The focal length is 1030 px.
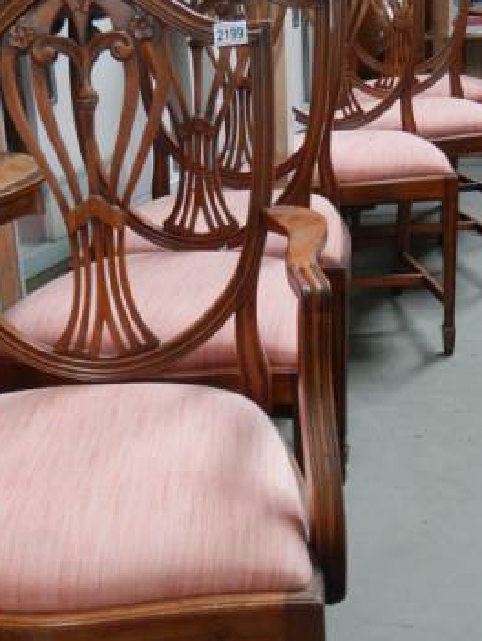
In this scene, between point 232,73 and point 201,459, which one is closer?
point 201,459

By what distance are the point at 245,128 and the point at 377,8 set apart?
1006 millimetres

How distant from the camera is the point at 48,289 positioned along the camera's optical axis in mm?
1496

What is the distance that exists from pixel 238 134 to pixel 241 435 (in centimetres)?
83

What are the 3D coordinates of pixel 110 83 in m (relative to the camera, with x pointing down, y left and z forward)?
(-0.67, 0.37, 2.92)

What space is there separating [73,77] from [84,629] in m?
0.66

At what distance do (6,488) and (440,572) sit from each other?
92 cm

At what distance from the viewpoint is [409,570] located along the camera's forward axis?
1.67 meters

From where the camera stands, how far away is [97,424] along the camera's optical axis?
3.59 ft

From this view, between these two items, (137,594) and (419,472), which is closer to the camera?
(137,594)

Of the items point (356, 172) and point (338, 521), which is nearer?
point (338, 521)

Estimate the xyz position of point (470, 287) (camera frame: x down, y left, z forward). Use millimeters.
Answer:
(-93, -655, 2995)

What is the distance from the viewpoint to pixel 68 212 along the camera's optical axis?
125 centimetres

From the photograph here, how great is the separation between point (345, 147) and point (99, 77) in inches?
33.4

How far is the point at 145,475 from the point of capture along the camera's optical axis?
979mm

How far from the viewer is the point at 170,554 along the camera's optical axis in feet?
2.92

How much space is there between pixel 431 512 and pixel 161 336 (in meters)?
0.74

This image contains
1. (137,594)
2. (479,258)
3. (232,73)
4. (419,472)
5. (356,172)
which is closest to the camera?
(137,594)

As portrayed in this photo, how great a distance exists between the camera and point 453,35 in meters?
2.95

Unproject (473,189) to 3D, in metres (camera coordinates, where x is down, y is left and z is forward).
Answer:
(-0.43, -0.76, 3.44)

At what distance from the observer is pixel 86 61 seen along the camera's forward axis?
1.19 m

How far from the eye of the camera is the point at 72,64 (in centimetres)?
120

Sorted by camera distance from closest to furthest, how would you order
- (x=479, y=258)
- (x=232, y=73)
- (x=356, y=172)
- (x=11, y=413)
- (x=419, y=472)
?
(x=11, y=413), (x=232, y=73), (x=419, y=472), (x=356, y=172), (x=479, y=258)
